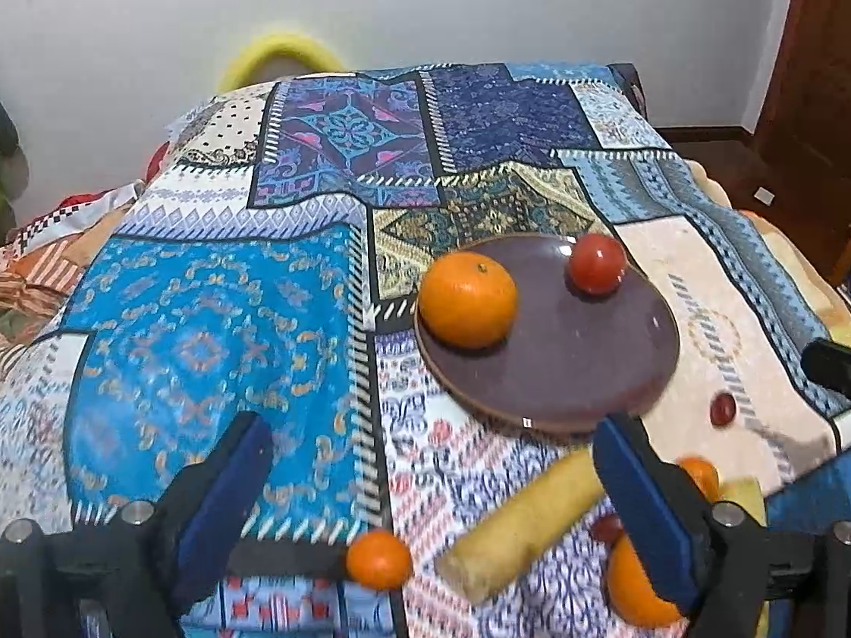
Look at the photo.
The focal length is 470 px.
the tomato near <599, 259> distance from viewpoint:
34.0 cm
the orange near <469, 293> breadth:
6.5 cm
